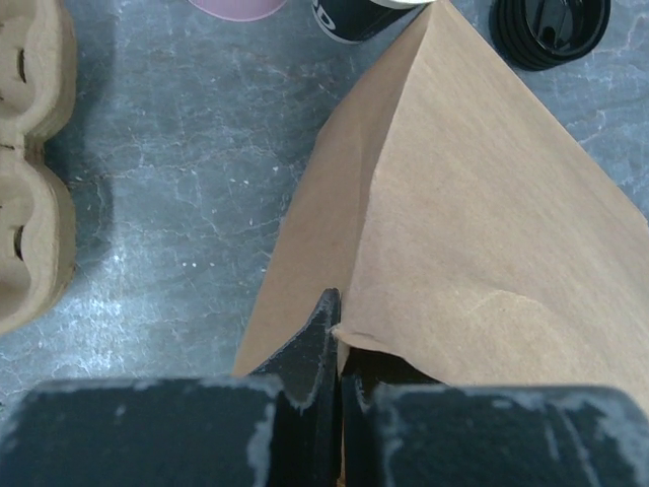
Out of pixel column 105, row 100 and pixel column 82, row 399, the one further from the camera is pixel column 105, row 100.
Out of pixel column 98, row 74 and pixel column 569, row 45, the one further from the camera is pixel column 569, row 45.
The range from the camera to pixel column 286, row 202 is 0.368 m.
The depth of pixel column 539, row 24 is 0.372 m.
